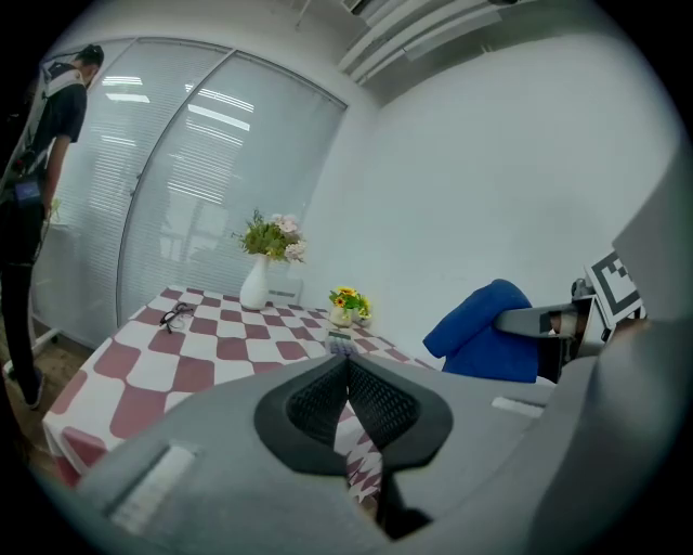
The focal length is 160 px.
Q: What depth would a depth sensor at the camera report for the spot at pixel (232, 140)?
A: approx. 28.0 inches
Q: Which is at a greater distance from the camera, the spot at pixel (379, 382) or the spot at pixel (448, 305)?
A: the spot at pixel (448, 305)
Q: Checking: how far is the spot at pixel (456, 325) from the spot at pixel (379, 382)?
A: approx. 6.6 inches
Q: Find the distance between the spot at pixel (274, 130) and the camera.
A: approx. 32.6 inches
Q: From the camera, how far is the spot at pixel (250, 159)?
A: approx. 31.8 inches
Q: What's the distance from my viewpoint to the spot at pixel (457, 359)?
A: approx. 7.5 inches
